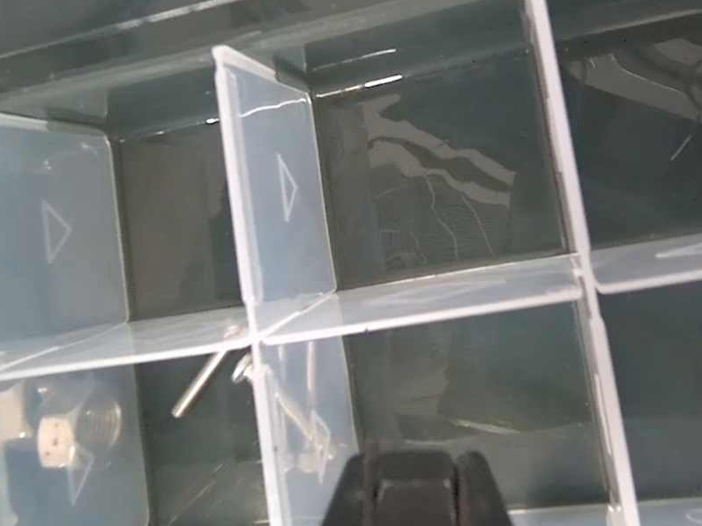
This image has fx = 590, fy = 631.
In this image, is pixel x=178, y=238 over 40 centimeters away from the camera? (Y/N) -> N.
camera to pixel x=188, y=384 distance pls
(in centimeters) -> About 20.9 centimeters.
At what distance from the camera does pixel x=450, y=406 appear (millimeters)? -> About 184 millimeters.
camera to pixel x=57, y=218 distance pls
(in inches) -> About 7.2 inches.
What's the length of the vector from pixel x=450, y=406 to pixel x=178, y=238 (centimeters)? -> About 10.1 centimeters.
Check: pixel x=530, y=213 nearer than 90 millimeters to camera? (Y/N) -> N.
